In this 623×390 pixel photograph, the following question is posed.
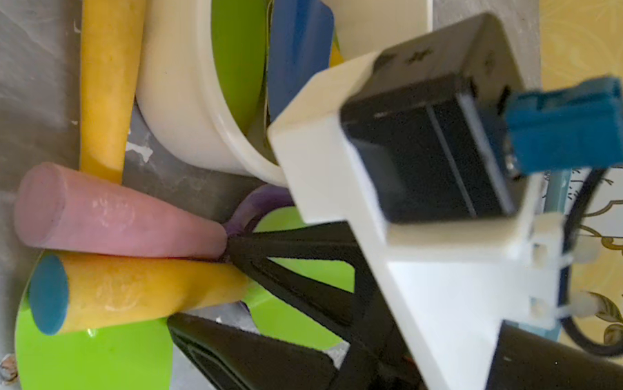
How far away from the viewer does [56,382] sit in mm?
160

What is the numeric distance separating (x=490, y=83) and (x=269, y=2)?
171 millimetres

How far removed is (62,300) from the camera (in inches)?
5.49

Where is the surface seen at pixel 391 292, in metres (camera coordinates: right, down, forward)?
(0.017, 0.021, 0.118)

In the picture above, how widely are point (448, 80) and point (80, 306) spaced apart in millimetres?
125

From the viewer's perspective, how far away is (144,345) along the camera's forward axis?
193mm

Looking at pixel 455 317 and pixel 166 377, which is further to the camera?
pixel 166 377

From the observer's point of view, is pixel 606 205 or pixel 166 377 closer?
pixel 166 377

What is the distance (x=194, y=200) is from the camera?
0.222m

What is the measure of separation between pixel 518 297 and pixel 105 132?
0.462 ft

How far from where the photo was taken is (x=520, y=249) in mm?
106

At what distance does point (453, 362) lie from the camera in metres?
0.132

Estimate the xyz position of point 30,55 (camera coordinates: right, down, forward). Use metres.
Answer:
(-0.107, -0.051, 0.155)

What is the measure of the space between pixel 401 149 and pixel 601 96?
32 mm

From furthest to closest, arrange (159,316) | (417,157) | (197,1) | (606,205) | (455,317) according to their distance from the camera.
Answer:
(606,205) > (159,316) > (197,1) > (455,317) > (417,157)

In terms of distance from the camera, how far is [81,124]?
167 mm

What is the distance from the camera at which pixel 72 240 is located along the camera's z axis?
140mm

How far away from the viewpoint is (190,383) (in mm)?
218

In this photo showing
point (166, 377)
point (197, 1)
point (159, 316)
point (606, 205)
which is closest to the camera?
point (197, 1)

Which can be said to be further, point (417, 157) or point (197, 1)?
point (197, 1)

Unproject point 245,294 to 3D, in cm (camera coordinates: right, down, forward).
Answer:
(-3.3, 4.6, 22.9)

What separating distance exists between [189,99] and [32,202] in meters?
0.066
